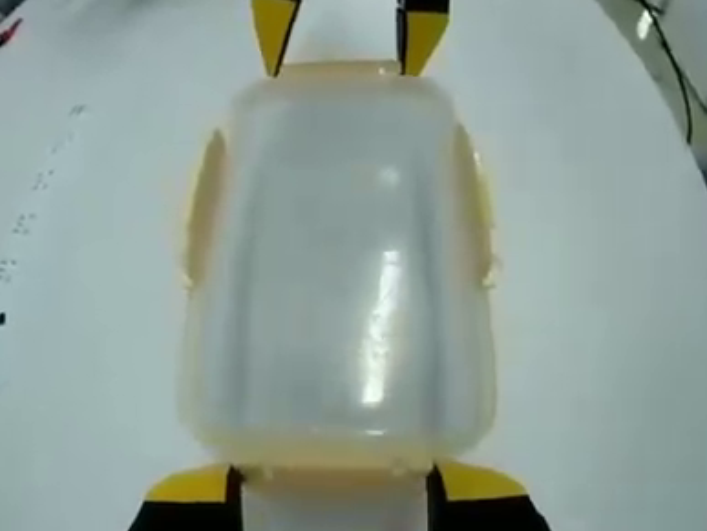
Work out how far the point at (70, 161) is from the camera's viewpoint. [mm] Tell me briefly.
The range from the camera to the point at (70, 161) is 253 mm.

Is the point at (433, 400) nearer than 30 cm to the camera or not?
yep

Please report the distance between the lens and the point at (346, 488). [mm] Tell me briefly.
Seen from the camera, the point at (346, 488) lies at a depth of 165 mm.

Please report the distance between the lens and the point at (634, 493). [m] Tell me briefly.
The z-distance from the camera to the point at (634, 493) is 0.16 m.

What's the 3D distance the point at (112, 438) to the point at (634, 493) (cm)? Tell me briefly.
The point at (112, 438) and the point at (634, 493) sit about 31 cm from each other.

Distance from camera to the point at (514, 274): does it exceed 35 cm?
nope

